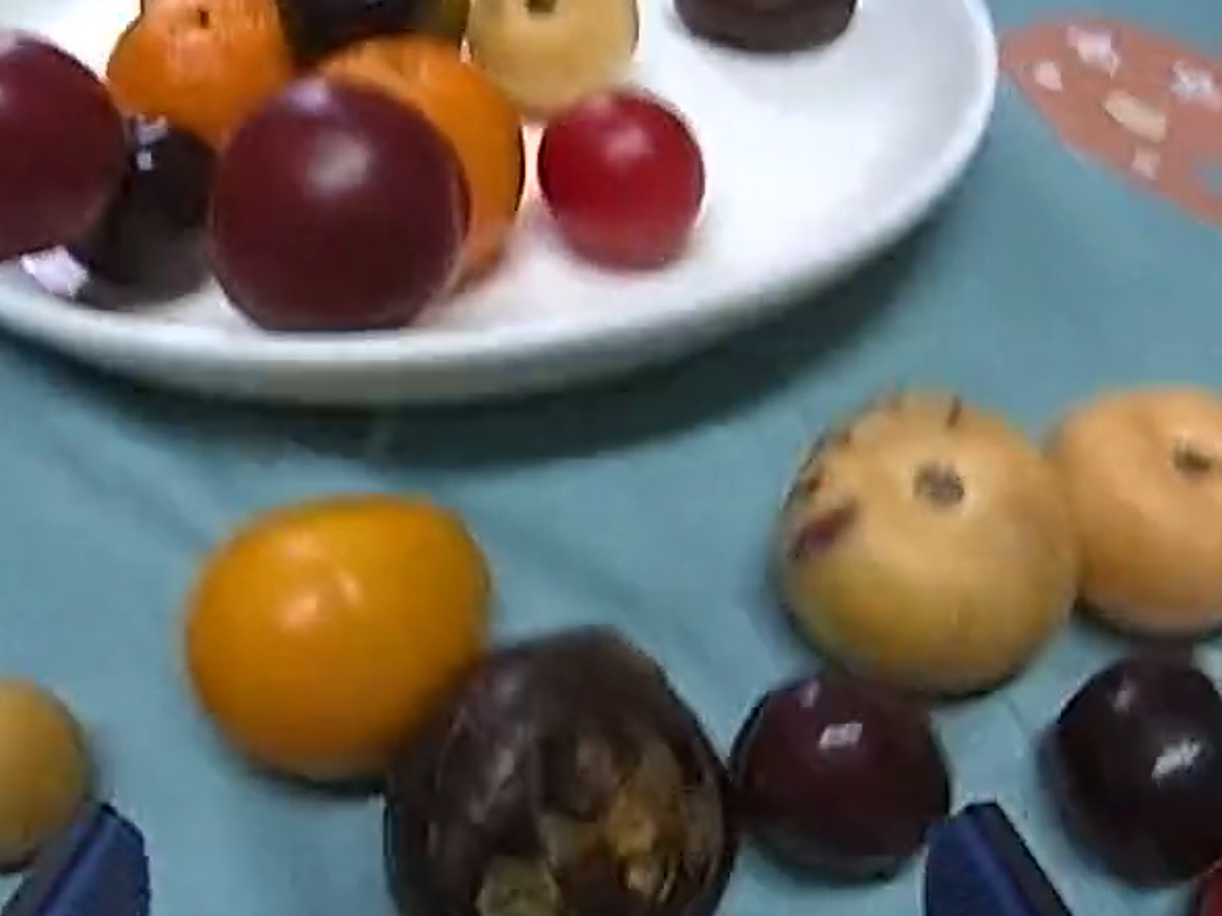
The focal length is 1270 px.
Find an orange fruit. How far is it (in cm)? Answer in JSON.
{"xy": [342, 611], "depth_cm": 15.4}
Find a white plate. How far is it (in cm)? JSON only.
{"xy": [836, 154], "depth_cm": 26.3}
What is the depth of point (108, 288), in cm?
22.7
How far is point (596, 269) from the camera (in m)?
0.24
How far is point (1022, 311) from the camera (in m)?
0.24
